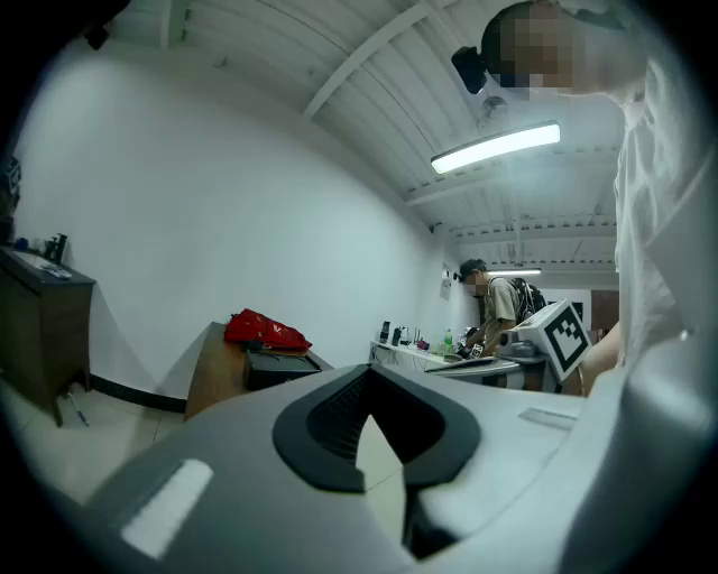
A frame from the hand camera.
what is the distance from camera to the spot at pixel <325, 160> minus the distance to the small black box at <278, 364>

The spot at pixel <325, 160> is 0.91 m farther back.

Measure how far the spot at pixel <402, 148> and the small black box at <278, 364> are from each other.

I'd say 2.31 m.

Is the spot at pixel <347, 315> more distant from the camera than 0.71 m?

Yes.

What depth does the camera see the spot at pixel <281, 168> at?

It's 1.14 m away.

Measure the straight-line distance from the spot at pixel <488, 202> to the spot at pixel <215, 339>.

That's roughly 3.31 m.

